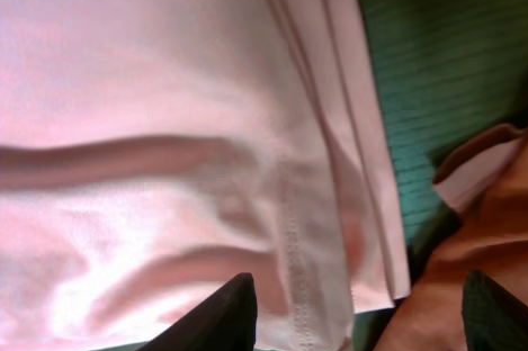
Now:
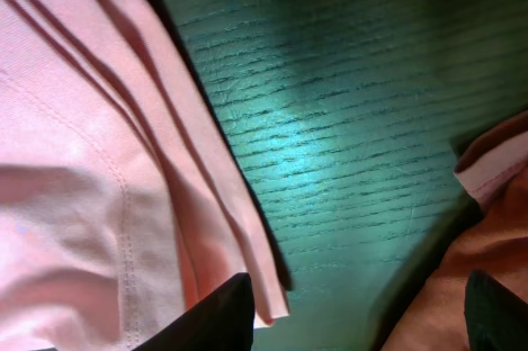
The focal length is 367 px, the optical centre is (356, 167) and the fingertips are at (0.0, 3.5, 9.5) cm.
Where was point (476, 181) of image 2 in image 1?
[453, 192]
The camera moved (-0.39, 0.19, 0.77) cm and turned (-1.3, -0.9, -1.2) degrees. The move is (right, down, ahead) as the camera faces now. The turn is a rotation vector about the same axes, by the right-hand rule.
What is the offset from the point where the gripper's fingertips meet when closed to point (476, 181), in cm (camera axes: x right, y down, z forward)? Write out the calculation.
Same point in image 1: (453, 192)
Lens distortion: small
With the camera's turn undone = (453, 192) rotated by (1.3, 0.9, 1.2) degrees = (459, 186)
Parallax in x = 459 − 476 = -17 px
Pixels from centre = 459 − 356 = 103 px
Depth = (focal length × move right − pixels from centre × move ahead) / parallax = (367 × (-0.39) − 103 × 0.77) / (-17) = (-143.13 − 79.31) / (-17) = -222.44 / (-17) = 13.1 cm
Right of the camera = (x − centre x) × depth / focal length = (476 − 356) × 13.1 / 367 = 4.3 cm
Down from the camera = (y − centre y) × depth / focal length = (181 − 167) × 13.1 / 367 = 0.5 cm
Offset = (right, down, depth) − fingertips = (4.3, 0.5, 13.1) − (0.0, 3.5, 9.5) = (4.3, -3.0, 3.6) cm
Between the fingers? no
